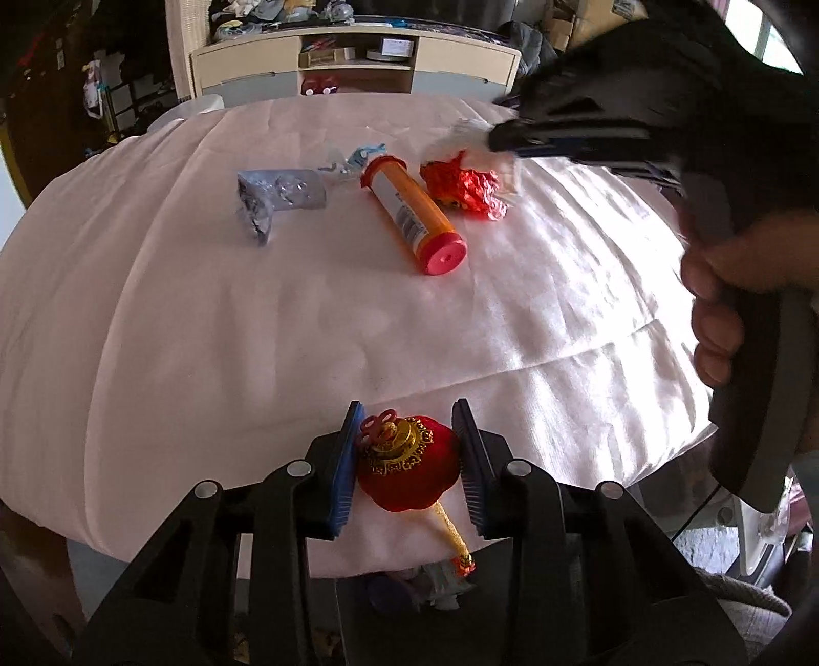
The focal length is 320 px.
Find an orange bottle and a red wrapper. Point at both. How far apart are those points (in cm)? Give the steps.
Orange bottle: pixel (439, 248), depth ~ 16.2 cm
Red wrapper: pixel (470, 190), depth ~ 19.6 cm
Offset across the image ~ 5.7 cm
Depth offset = 19.6 - 16.2 = 3.4 cm
Distance = sqrt(offset across the image**2 + depth offset**2) = sqrt(5.7**2 + 3.4**2) = 6.6 cm
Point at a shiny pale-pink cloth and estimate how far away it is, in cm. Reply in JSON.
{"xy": [169, 352], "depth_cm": 12.9}
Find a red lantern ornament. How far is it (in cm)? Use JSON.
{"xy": [408, 459], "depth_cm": 9.0}
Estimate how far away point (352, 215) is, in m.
0.200
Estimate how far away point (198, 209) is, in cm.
18.9
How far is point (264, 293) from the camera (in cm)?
15.7
